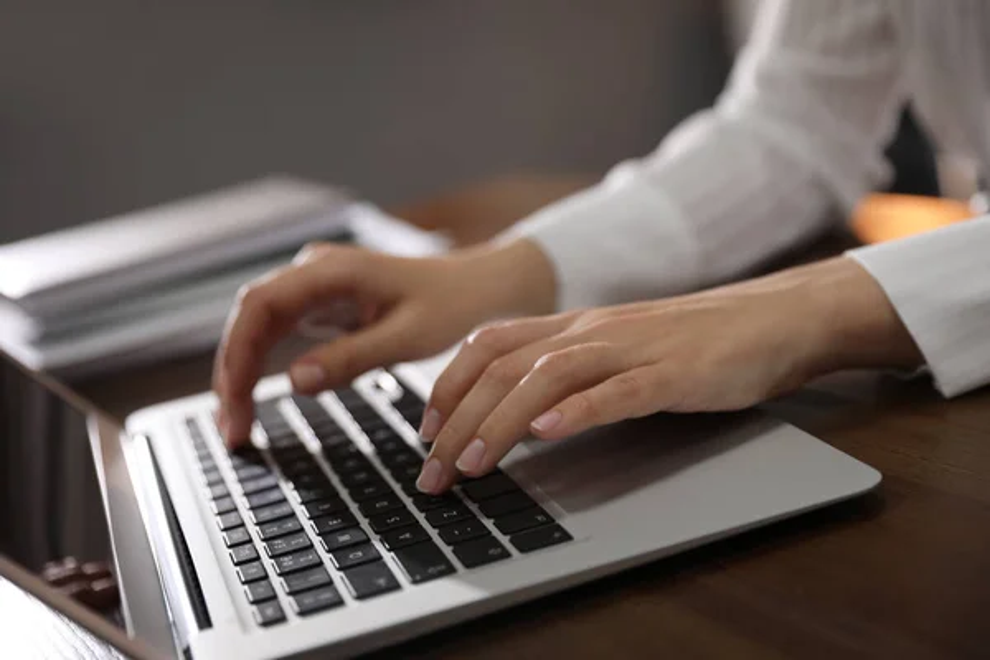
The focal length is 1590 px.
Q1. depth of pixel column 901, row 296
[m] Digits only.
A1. 0.598

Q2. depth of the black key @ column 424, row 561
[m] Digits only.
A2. 0.498

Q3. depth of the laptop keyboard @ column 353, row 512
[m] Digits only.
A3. 0.540

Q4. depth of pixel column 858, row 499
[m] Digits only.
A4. 0.527

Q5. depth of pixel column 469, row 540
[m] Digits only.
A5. 0.508

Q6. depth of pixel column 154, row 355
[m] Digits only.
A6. 0.775

